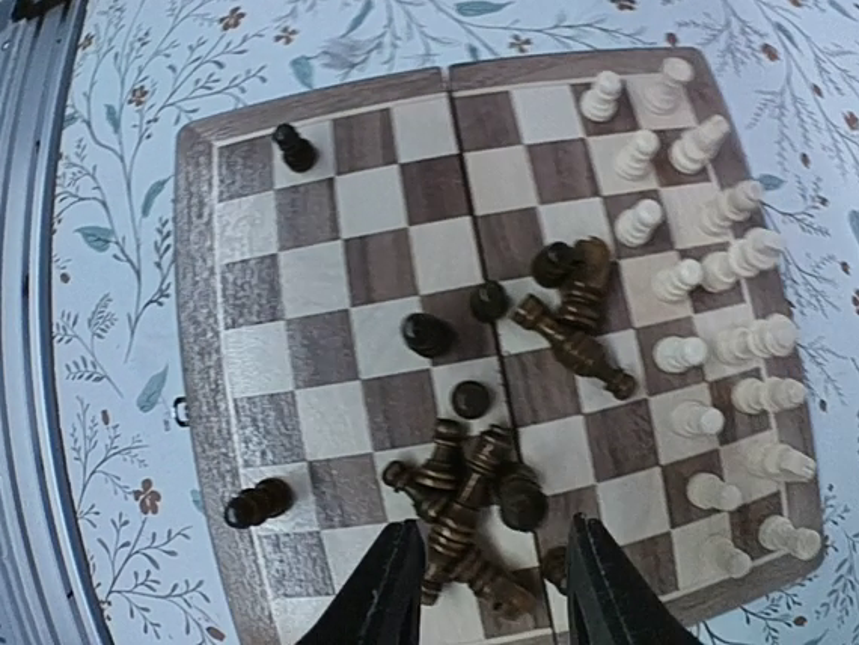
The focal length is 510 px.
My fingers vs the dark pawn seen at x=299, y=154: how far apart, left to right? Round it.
3 inches left
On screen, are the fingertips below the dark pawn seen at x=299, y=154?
yes
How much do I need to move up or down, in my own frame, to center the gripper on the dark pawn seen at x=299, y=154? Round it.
2 inches up
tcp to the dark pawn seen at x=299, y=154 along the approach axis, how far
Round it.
6 inches
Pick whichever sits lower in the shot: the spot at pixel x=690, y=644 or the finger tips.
the spot at pixel x=690, y=644
